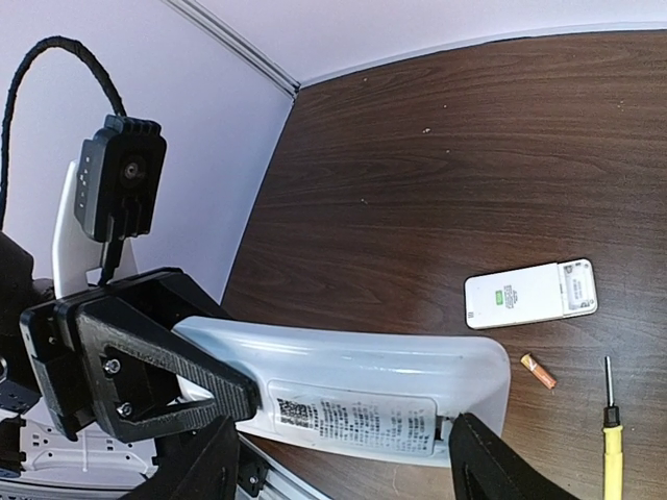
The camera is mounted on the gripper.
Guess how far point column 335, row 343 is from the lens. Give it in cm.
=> The depth is 11.0 cm.
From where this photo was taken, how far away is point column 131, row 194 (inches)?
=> I'd say 5.4 in.
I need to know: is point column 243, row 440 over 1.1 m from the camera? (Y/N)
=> N
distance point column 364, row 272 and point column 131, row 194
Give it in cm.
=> Somewhere around 36.2 cm.
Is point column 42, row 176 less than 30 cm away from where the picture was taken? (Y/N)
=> N
